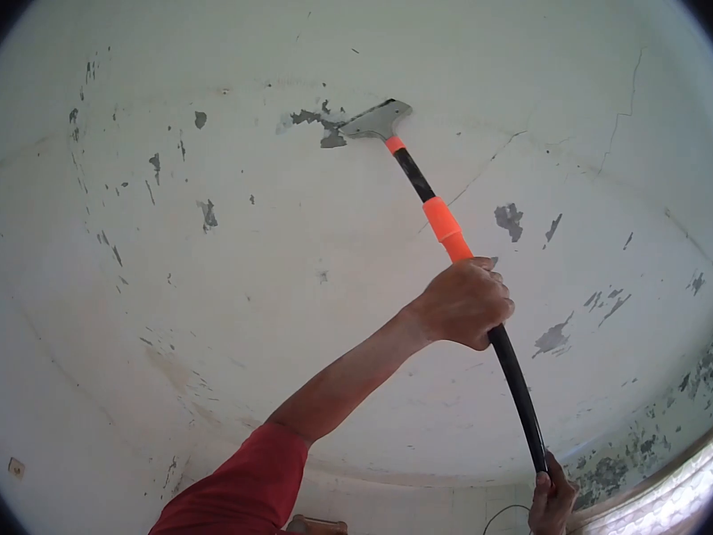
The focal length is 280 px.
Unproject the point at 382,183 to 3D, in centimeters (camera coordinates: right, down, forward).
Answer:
(3.9, -12.8, 40.2)

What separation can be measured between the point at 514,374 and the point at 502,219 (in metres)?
0.252

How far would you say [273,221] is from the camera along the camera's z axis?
1.571 feet

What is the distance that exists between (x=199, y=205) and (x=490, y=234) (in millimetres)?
552

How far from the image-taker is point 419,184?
314 millimetres

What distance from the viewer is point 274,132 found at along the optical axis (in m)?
0.386

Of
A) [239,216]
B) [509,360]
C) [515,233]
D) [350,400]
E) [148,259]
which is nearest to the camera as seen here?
[509,360]

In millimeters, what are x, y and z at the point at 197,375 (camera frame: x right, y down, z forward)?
(-660, 444, 934)

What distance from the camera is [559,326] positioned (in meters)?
0.509

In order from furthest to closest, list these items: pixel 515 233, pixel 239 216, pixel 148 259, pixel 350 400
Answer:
pixel 148 259 → pixel 239 216 → pixel 515 233 → pixel 350 400

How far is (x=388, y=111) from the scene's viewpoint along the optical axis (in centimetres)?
33.0

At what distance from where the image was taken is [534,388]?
2.106 ft

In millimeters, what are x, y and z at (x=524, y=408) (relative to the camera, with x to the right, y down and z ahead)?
(204, 171, 254)

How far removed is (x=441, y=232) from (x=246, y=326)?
549 mm

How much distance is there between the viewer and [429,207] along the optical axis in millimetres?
309

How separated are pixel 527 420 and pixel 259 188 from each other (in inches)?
21.24

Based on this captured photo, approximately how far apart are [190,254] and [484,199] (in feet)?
2.051

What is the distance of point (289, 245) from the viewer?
1.650 feet

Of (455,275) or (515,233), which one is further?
(515,233)

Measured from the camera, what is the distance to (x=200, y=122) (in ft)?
1.249

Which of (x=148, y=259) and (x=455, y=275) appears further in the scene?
(x=148, y=259)

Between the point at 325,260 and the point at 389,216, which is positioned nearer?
the point at 389,216

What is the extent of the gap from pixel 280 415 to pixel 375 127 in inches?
16.37
